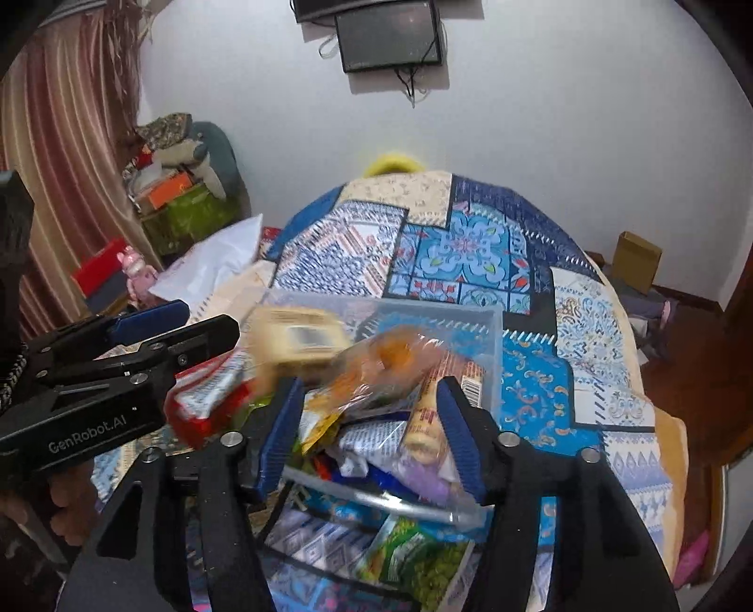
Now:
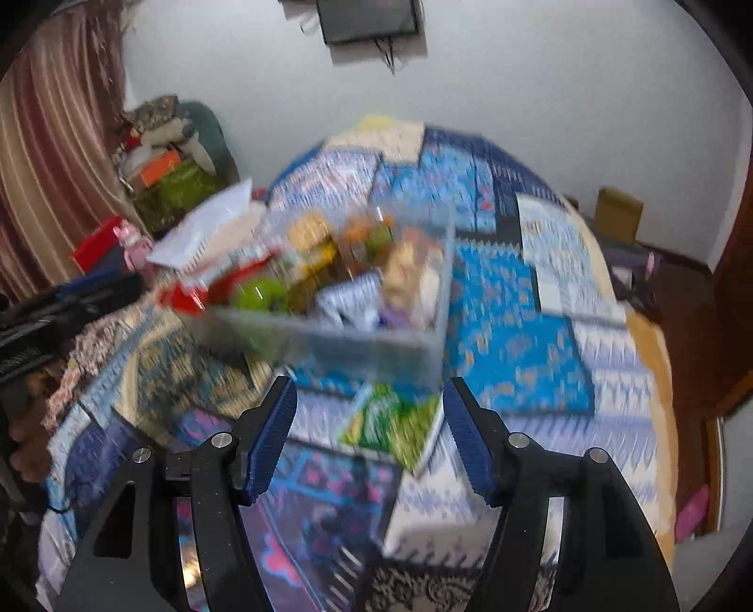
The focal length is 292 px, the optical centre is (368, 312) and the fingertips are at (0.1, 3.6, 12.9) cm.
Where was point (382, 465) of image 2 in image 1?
[402, 598]
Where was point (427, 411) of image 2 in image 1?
[454, 558]
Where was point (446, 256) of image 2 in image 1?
[486, 376]
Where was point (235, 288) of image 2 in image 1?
[238, 411]
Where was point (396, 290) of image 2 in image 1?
[423, 446]
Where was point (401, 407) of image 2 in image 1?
[427, 554]
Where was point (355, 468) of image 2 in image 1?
[374, 600]
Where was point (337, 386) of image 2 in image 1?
[358, 516]
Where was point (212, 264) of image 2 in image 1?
[211, 376]
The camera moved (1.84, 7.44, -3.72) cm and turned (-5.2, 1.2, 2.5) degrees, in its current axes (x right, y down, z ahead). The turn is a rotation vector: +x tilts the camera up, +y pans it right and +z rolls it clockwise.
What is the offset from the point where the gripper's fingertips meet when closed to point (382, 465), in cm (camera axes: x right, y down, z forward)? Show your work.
Match in image 1: (402, 598)
Lens distortion: too large to triangulate
Depth by eye ≈ 17.8 cm
Right of the camera ≈ 1.0 cm
Down from the camera ≈ 10.3 cm
Offset = (right, down, depth) - fingertips = (1.0, 10.3, 17.8) - (0.1, 3.6, 12.9) = (0.9, 6.7, 4.9) cm
Is that point where the fingertips would close? no
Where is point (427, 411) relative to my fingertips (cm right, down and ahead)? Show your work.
Match in image 1: (454, 558)
Lens distortion: too large to triangulate
Depth by eye ≈ 18.1 cm
Right of the camera ≈ 3.9 cm
Down from the camera ≈ 6.5 cm
Offset = (right, down, depth) - fingertips = (3.9, 6.5, 18.1) - (0.1, 3.6, 12.9) = (3.8, 2.9, 5.2) cm
Is that point where the fingertips would close? no
